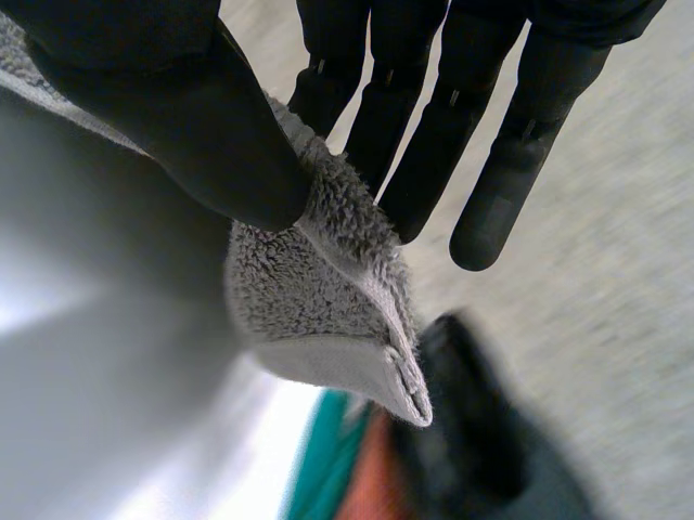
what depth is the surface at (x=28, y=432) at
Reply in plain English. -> It's 166mm away.
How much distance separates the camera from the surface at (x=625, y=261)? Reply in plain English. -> I'd estimate 517mm.
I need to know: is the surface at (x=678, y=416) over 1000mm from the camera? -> No
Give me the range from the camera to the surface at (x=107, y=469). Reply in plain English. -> 182mm.
